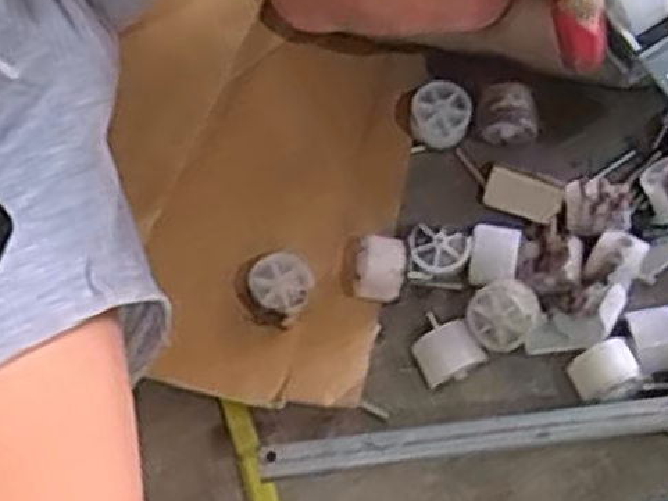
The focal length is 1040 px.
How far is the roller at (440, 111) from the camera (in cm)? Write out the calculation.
Edges: (442, 79), (442, 152)
True span ~ 4.3 cm
Apparent span = 152 - 79 = 73 px
Depth = focal length * true span / apparent span = 1040 * 4.3 / 73 = 61.3 cm
